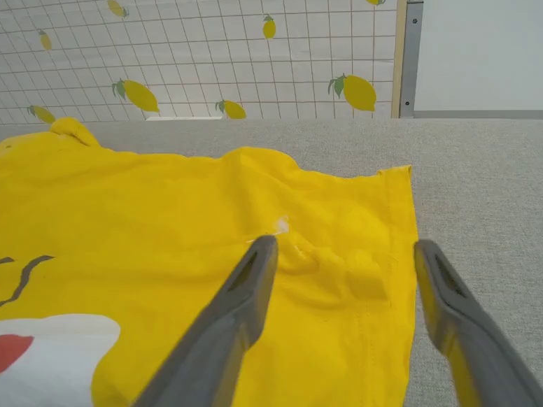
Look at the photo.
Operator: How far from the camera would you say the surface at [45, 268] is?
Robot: 238 millimeters
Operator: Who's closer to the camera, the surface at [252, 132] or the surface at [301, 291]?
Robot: the surface at [301, 291]
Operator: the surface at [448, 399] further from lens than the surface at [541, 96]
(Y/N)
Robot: N
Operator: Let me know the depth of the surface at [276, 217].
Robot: 231 millimeters
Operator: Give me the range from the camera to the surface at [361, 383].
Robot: 143 millimeters
